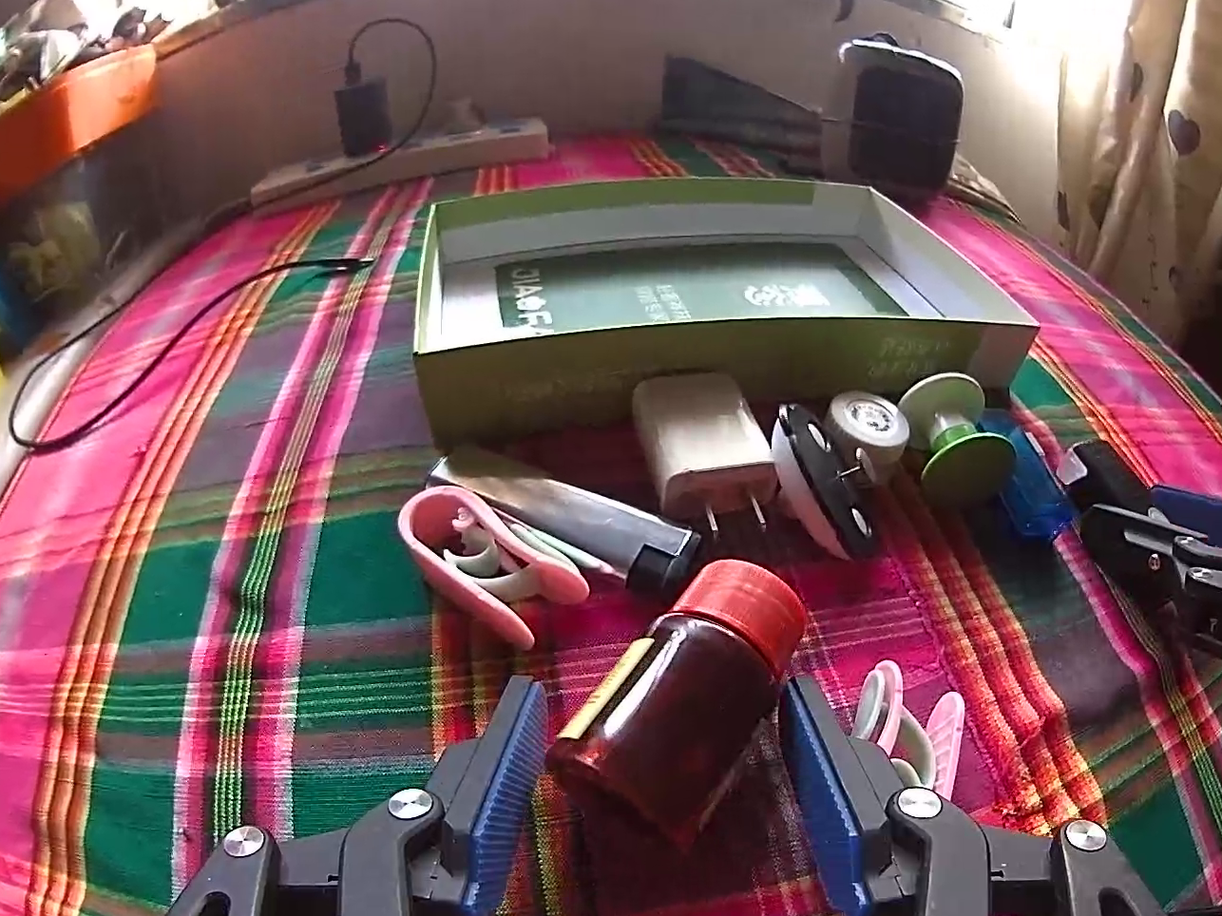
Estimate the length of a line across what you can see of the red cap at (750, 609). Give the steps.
True size ≈ 2.5 cm
Edges: (697, 576), (800, 640)
Apparent size = √((800 − 697)² + (640 − 576)²) = 121 px
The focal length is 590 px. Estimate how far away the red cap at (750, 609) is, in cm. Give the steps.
Distance from the camera = focal length × true size ÷ apparent size = 590 × 2.5 ÷ 121 = 12.2 cm
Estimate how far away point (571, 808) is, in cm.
11.3
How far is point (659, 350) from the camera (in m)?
0.17
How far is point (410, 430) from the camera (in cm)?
18.1
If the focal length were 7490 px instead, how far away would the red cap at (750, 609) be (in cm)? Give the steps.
Distance from the camera = focal length × true size ÷ apparent size = 7490 × 2.5 ÷ 121 = 154.8 cm
